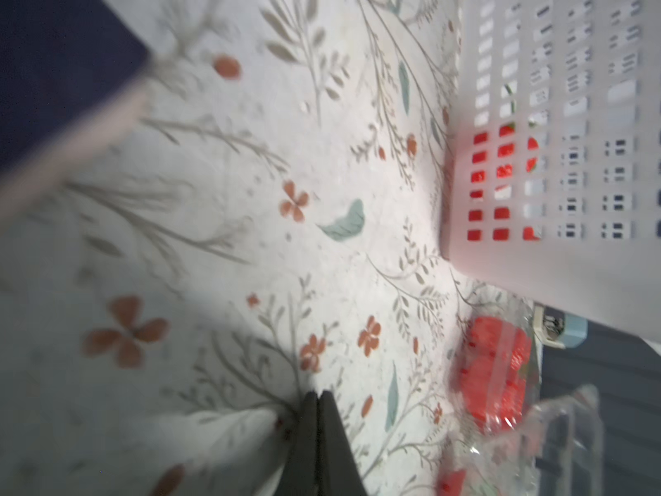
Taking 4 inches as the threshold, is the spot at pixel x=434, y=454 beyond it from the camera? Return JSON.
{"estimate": true}

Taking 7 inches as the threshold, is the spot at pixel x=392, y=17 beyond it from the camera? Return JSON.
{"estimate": false}

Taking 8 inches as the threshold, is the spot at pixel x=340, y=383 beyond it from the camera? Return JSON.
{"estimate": false}

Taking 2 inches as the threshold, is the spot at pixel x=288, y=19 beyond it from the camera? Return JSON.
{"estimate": true}

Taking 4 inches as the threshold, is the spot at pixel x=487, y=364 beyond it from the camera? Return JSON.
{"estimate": true}

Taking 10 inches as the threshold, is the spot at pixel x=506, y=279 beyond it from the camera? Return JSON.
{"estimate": false}

